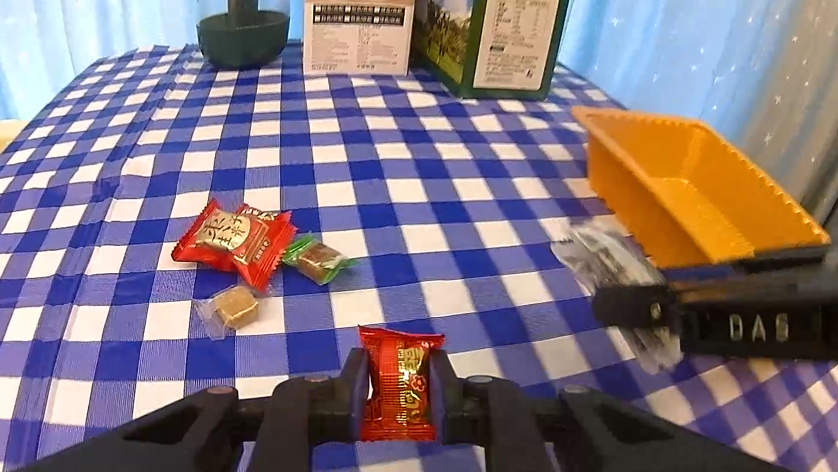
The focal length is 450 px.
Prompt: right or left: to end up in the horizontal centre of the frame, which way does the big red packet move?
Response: Right

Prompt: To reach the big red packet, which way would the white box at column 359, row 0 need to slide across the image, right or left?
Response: Left

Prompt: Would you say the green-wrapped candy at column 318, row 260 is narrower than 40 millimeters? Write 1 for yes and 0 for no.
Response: 1

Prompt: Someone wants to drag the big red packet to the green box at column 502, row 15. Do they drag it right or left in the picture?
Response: Right

